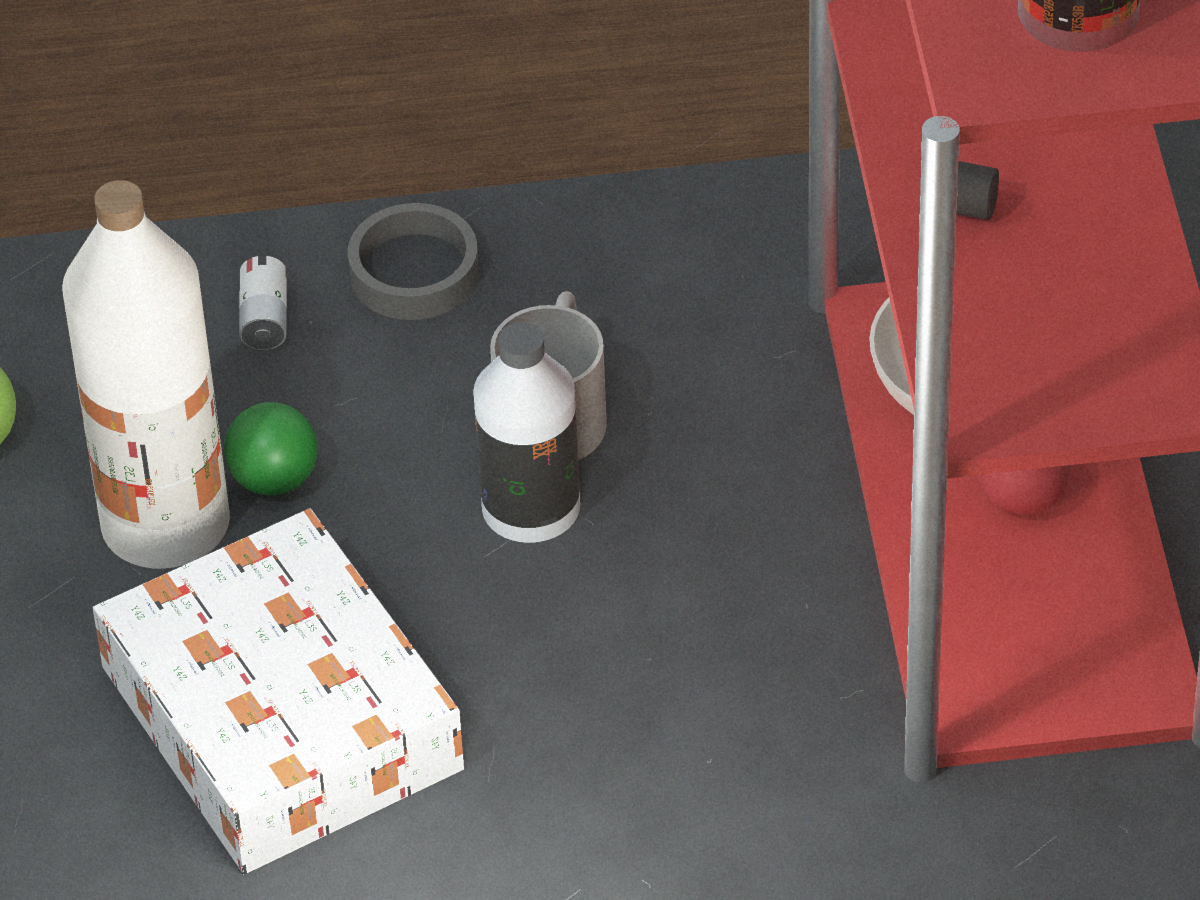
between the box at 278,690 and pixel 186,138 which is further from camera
Pixel 186,138

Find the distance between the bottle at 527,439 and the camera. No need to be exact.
3.2 meters

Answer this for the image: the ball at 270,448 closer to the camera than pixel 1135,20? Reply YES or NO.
NO

